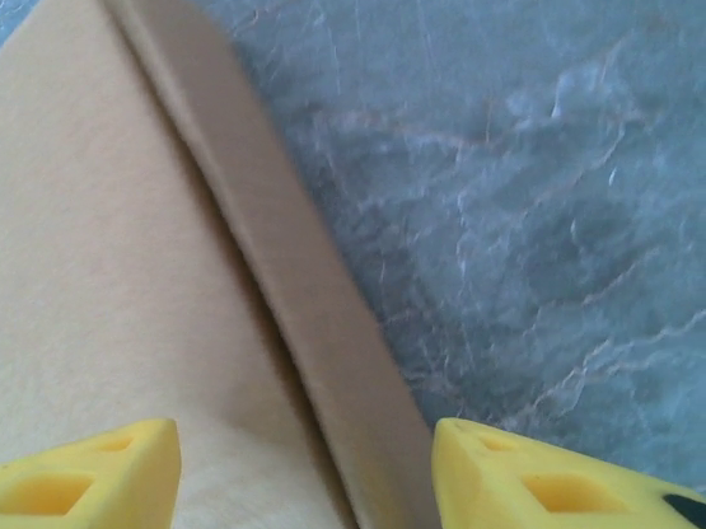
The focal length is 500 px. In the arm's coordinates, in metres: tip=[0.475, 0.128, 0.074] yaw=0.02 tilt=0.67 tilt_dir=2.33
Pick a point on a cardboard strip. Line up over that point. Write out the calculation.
Cardboard strip: at (377, 435)
Spot straight below the gripper: (324, 428)
Error right in the picture ≈ 0.007 m
Error up in the picture ≈ -0.004 m
Picture right, in the arm's axes = (cos(yaw), sin(yaw)) = (cos(0.02), sin(0.02)) = (1.000, 0.020)
Picture up, in the arm's axes = (-sin(yaw), cos(yaw)) = (-0.020, 1.000)
Move = error right × picture right + error up × picture up = 0.007 × (1.000, 0.020) + (-0.004) × (-0.020, 1.000) = (0.007, -0.004) m
Goal = tip + move = (0.475, 0.128) + (0.007, -0.004) = (0.482, 0.124) m
Distance to move = √(0.007² + (-0.004)²) = 0.008 m
Lined up already (within 0.02 m)? 0.008 < 0.02, so yes
